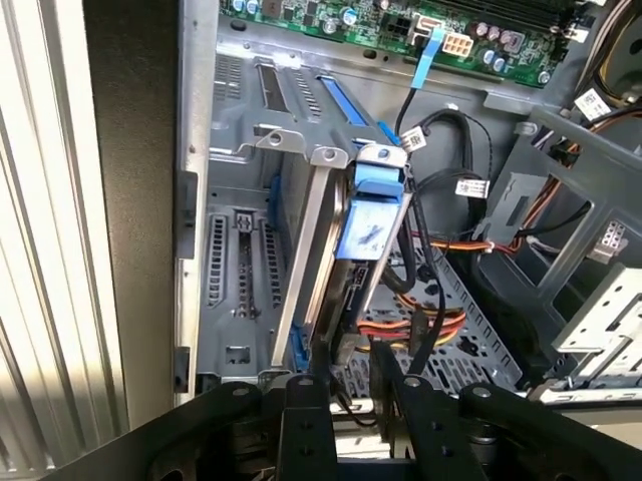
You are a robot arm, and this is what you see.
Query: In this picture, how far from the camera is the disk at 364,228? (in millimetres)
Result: 151 mm
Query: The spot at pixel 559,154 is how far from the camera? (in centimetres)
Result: 28 cm
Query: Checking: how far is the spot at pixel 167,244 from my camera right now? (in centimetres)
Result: 12 cm
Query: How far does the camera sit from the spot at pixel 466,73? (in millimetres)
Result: 276 mm
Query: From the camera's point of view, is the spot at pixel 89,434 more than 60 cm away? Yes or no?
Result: no
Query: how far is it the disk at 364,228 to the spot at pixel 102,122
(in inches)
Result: 4 in
